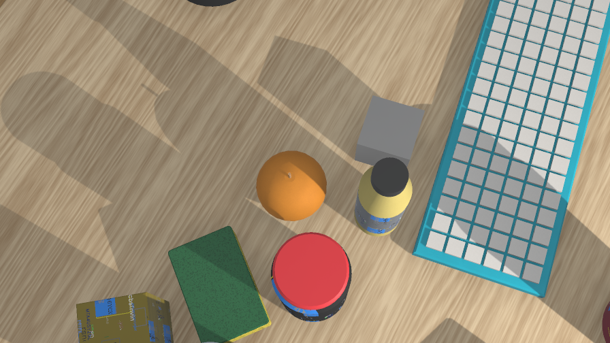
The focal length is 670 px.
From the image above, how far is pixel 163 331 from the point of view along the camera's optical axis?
61.1 cm

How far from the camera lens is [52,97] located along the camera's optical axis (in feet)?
2.378

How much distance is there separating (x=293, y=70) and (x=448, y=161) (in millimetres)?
192

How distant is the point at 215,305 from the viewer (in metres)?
0.621

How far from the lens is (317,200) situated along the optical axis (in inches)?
25.09

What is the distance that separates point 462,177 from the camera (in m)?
0.669

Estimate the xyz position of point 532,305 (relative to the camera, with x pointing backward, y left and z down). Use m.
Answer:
(-0.649, -0.220, 0.129)

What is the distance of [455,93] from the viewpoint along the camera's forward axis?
2.339 ft

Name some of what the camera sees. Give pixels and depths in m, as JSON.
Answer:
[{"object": "sponge", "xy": [219, 287], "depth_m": 0.626}, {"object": "bottle", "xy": [382, 197], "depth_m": 0.557}, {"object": "keyboard", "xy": [516, 141], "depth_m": 0.681}, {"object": "block", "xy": [388, 131], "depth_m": 0.647}]

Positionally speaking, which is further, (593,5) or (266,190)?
(593,5)

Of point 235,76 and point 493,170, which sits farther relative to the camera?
point 235,76

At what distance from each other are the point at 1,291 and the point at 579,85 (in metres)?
0.621

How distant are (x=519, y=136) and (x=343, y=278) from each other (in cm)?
26.1

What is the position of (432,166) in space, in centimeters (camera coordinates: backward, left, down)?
(-69.1, -13.1, -0.5)

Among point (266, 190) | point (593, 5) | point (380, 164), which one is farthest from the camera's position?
point (593, 5)

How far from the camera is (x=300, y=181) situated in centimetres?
62.6

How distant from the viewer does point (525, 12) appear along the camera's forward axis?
2.358ft

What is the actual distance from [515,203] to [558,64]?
0.159 metres
